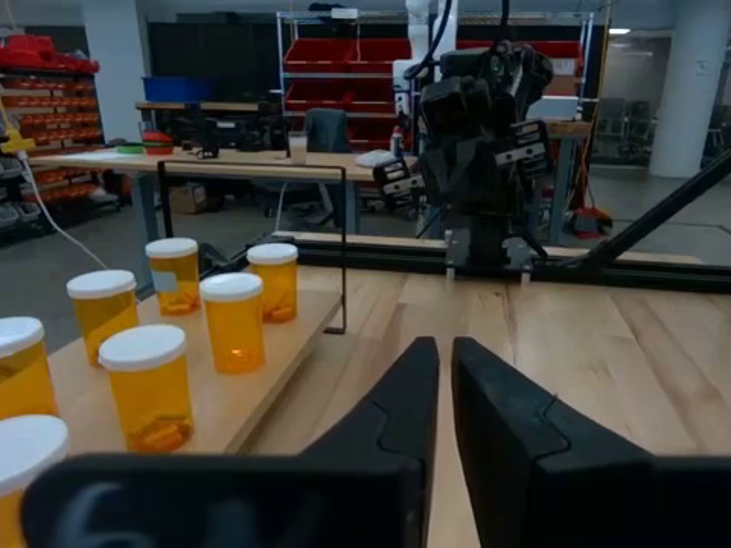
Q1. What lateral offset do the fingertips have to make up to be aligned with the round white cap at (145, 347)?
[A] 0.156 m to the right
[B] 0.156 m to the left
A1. [B]

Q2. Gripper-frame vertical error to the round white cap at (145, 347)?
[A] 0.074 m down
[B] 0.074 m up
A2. [A]

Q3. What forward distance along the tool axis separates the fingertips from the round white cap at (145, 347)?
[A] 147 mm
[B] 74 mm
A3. [A]

